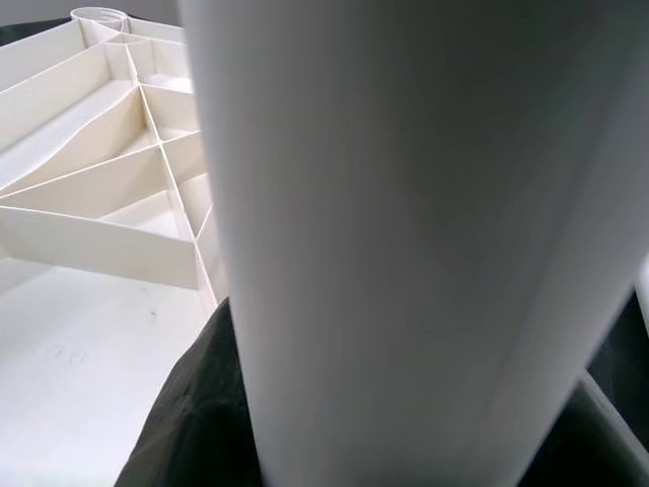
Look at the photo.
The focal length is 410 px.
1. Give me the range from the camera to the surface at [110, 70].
368 mm
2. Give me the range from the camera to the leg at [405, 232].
47 mm
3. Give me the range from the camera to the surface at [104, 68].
364 mm
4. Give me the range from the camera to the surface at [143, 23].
370 mm
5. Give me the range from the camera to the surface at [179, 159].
283 mm
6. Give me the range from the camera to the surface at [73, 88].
331 mm
